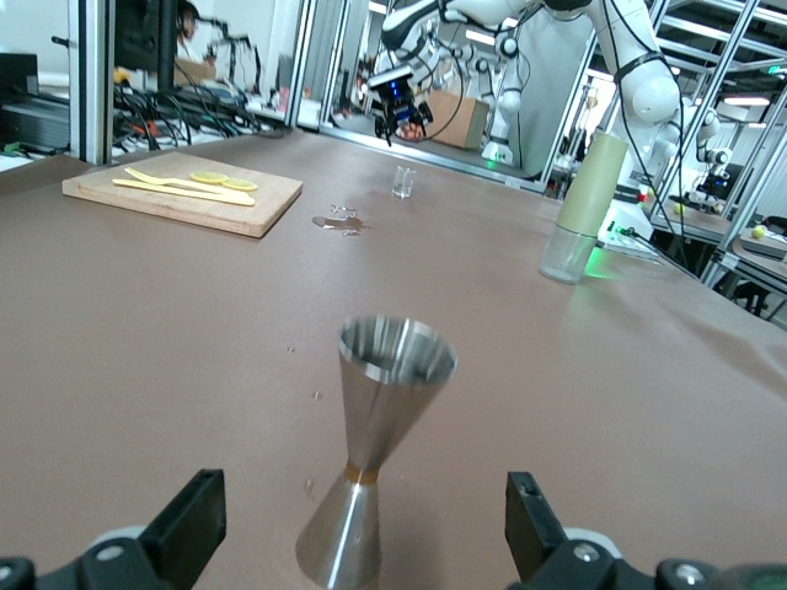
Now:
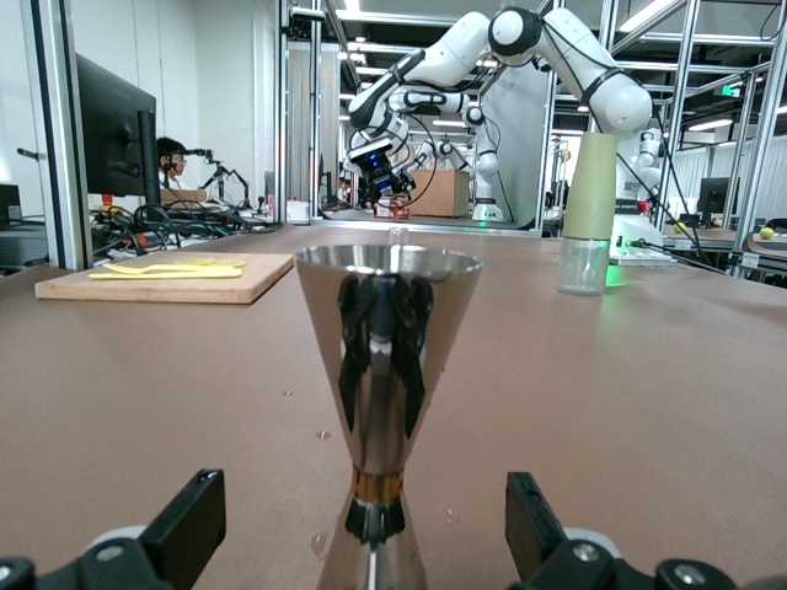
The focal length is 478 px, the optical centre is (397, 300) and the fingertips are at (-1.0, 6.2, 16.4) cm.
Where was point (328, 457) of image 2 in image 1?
[320, 417]
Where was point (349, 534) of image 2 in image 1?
[335, 500]
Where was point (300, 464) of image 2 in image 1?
[296, 418]
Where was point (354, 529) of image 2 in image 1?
[339, 498]
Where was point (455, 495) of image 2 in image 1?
[409, 465]
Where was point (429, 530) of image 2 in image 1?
[386, 490]
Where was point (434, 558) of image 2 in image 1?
[388, 517]
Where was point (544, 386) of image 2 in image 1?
[498, 377]
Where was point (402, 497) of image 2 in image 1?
[376, 484]
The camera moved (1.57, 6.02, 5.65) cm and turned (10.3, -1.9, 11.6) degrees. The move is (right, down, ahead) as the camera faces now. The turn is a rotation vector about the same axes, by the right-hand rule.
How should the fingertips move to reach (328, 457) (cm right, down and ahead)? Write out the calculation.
Match in image 1: (320, 417)
Lens distortion: small
Corrected for the turn = (320, 417) rotated by (-10.3, 1.9, -11.6) degrees = (367, 525)
Shift in y = 525 - 457 = 68 px
Pixels from centre = 525 - 300 = 225 px
Depth = (focal length * move down - pixels from centre * move ahead) / shift = (478 * 6.02 - 225 * 5.65) / 68 = (2877.56 - 1271.25) / 68 = 1606.31 / 68 = 23.6 cm
Right of the camera = (x - centre x) * depth / focal length = (328 - 397) * 23.6 / 478 = -3.4 cm
Down from the camera = (y - centre y) * depth / focal length = (457 - 300) * 23.6 / 478 = 7.8 cm
Offset = (right, down, depth) - fingertips = (-3.4, 7.8, 23.6) - (-1.0, 6.2, 16.4) = (-2.4, 1.6, 7.2) cm
Is that point where the fingertips would close? no
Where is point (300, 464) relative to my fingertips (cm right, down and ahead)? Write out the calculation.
Match in image 1: (296, 418)
Lens distortion: small
Corrected for the turn = (296, 418) rotated by (-10.3, 1.9, -11.6) degrees = (342, 531)
Shift in y = 531 - 464 = 67 px
Pixels from centre = 531 - 300 = 231 px
Depth = (focal length * move down - pixels from centre * move ahead) / shift = (478 * 6.02 - 231 * 5.65) / 67 = (2877.56 - 1305.15) / 67 = 1572.41 / 67 = 23.5 cm
Right of the camera = (x - centre x) * depth / focal length = (300 - 397) * 23.5 / 478 = -4.8 cm
Down from the camera = (y - centre y) * depth / focal length = (464 - 300) * 23.5 / 478 = 8.1 cm
Offset = (right, down, depth) - fingertips = (-4.8, 8.1, 23.5) - (-1.0, 6.2, 16.4) = (-3.8, 1.9, 7.1) cm
Is that point where the fingertips would close? no
